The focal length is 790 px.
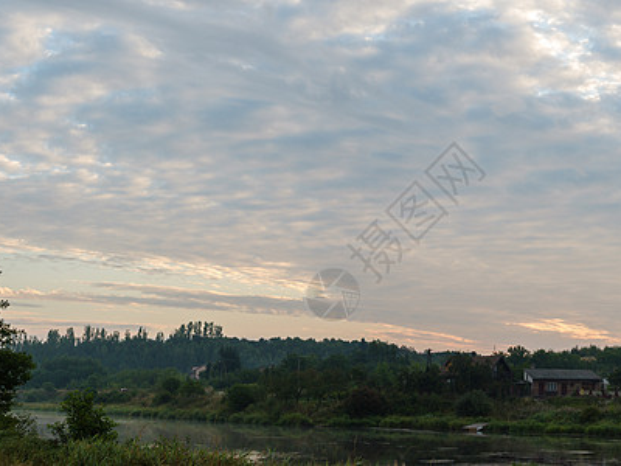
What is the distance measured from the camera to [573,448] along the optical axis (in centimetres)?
5267

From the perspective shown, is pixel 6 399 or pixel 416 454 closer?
pixel 6 399

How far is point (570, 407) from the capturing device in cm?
7664

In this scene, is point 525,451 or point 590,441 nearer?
point 525,451

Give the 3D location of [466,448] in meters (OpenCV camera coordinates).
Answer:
(10.79, 14.81, 53.87)

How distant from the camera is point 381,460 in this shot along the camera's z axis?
43.1 m

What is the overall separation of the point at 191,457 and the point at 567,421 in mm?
61364

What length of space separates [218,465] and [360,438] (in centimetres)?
4781

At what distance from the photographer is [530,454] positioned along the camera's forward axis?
156 feet

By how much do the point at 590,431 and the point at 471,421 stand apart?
1321 centimetres

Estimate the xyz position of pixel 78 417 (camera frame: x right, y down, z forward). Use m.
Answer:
(-6.61, 5.30, 23.75)

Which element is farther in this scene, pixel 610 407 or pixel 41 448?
pixel 610 407

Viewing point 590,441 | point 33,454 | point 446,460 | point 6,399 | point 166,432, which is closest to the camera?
point 33,454

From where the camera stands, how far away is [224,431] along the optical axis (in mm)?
77847

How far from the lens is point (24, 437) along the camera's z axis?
20362 mm

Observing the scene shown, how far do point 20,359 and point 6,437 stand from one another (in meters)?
9.58

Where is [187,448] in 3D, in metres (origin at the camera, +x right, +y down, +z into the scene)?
(-2.90, 5.15, 19.45)

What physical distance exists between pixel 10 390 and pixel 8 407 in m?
1.82

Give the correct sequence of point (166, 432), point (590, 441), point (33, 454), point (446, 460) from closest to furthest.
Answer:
point (33, 454), point (446, 460), point (590, 441), point (166, 432)

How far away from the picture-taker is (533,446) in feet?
179

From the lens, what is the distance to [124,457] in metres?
17.8

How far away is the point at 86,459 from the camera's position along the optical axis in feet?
58.7

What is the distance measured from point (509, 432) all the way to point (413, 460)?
3117 cm
